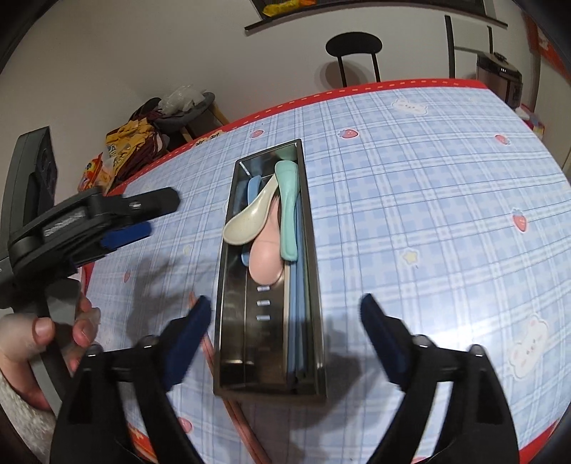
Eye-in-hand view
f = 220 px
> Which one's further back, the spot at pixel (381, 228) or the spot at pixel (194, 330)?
the spot at pixel (381, 228)
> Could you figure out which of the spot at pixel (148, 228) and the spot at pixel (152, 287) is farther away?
the spot at pixel (152, 287)
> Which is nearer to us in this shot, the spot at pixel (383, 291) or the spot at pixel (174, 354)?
the spot at pixel (174, 354)
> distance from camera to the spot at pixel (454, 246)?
6.6in
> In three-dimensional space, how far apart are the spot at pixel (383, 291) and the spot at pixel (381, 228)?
2.6in
